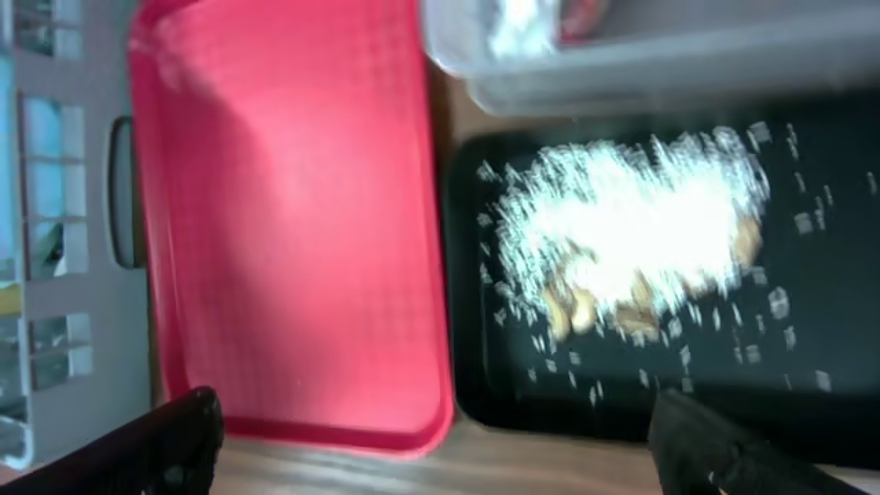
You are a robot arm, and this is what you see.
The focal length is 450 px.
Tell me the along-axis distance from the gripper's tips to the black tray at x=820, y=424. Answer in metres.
0.113 metres.
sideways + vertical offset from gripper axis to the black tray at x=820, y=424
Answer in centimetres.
Right: 21.4 centimetres, down: 12.1 centimetres.
